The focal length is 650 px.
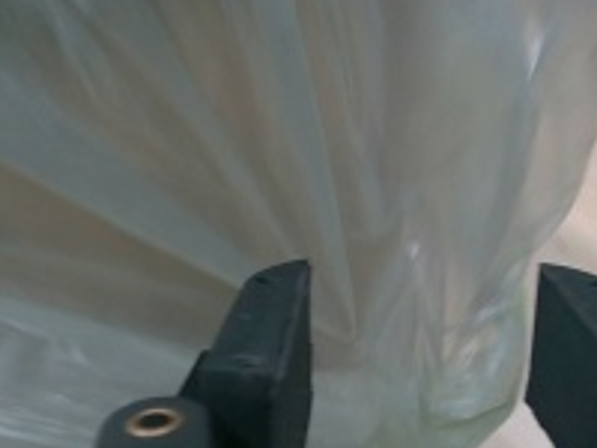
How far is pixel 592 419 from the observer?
0.243 ft

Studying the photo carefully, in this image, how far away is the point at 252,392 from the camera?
0.070m

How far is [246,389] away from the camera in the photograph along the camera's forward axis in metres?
0.070

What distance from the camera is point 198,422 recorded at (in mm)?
67

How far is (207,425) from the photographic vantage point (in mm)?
67

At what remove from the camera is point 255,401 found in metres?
0.070

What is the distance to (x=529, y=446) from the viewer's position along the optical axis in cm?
25.7

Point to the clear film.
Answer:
(407, 318)
